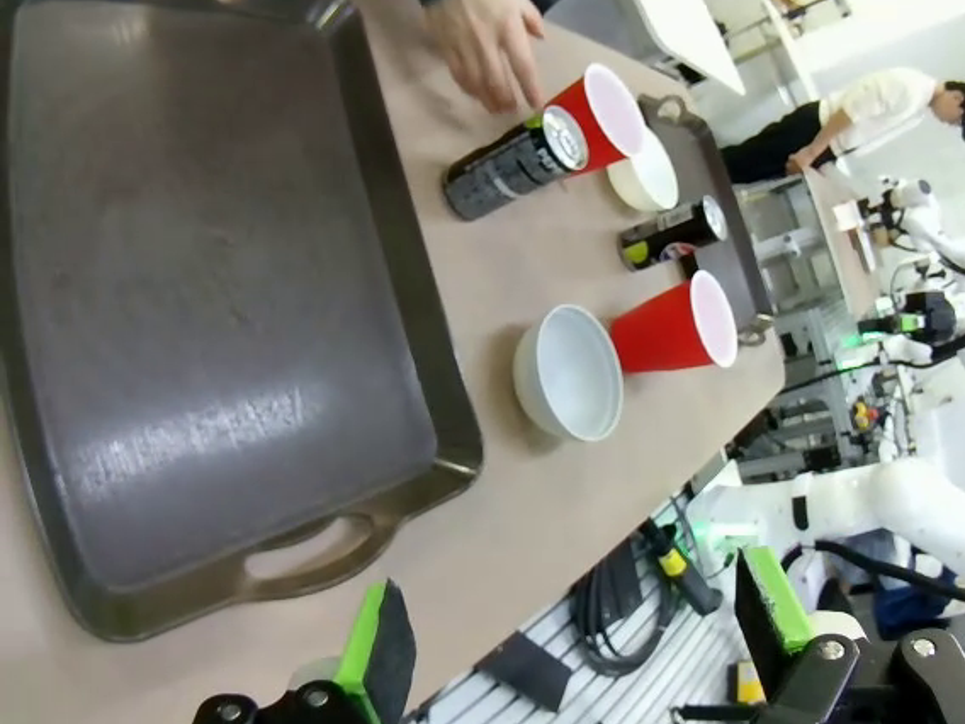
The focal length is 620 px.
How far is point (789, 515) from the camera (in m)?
0.936
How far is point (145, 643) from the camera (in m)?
0.239
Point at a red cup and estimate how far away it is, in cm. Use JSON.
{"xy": [598, 101], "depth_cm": 49.6}
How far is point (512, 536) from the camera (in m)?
0.462
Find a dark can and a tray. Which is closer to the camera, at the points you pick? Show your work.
Dark can: pixel (688, 228), depth ≈ 62.9 cm
Tray: pixel (231, 374), depth ≈ 31.9 cm
Comparison: 31.9 < 62.9
Answer: tray
